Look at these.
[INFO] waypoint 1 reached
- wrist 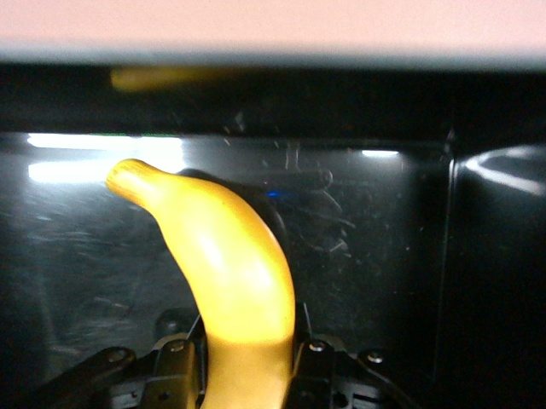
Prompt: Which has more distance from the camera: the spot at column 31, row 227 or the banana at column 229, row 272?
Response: spot at column 31, row 227

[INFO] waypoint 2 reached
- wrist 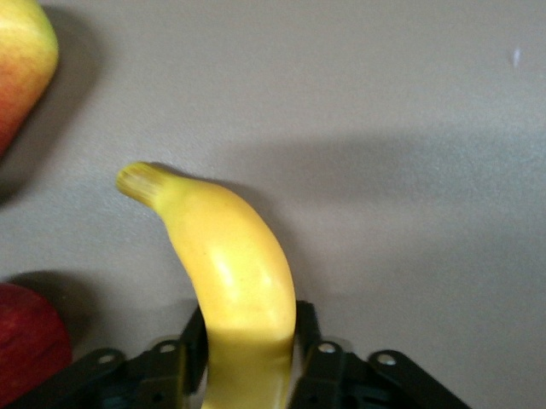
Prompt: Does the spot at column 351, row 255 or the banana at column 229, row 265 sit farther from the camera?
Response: spot at column 351, row 255

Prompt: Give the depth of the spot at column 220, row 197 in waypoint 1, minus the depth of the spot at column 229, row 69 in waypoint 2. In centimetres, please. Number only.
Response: -2.3

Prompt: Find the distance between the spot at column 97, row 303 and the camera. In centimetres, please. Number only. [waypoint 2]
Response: 16.0

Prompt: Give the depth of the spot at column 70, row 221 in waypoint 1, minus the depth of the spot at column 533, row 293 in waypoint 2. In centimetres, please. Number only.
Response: 3.1

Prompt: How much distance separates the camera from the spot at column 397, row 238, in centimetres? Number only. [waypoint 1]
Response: 17.6

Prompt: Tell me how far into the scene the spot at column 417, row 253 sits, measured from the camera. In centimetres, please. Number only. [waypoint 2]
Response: 15.2

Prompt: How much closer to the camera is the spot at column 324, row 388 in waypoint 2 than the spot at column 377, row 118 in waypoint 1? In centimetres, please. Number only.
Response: 5.9

